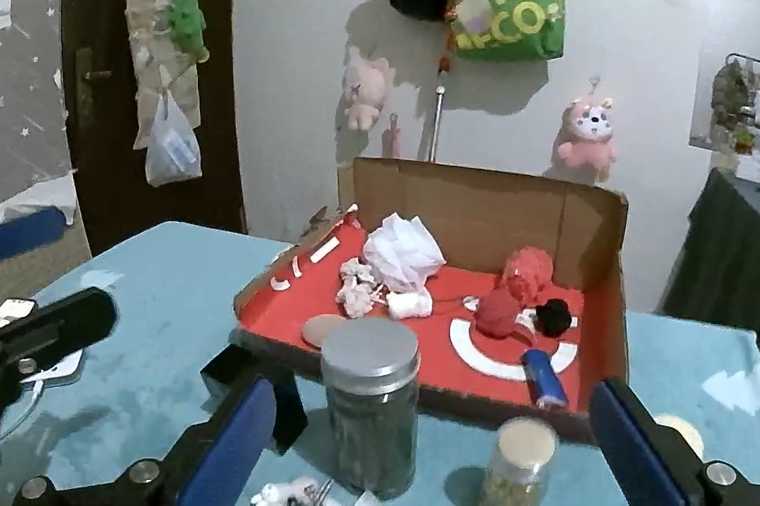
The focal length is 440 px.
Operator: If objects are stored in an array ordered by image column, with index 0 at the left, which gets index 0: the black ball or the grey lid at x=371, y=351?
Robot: the grey lid
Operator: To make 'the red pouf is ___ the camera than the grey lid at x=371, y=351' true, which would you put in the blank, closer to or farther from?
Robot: farther from
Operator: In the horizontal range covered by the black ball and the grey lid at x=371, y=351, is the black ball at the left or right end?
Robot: right
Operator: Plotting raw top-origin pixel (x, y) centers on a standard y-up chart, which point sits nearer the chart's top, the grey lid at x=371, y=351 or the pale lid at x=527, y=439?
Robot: the pale lid
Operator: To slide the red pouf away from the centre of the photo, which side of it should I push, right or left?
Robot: left
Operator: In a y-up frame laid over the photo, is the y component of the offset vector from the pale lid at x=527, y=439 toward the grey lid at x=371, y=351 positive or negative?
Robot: positive
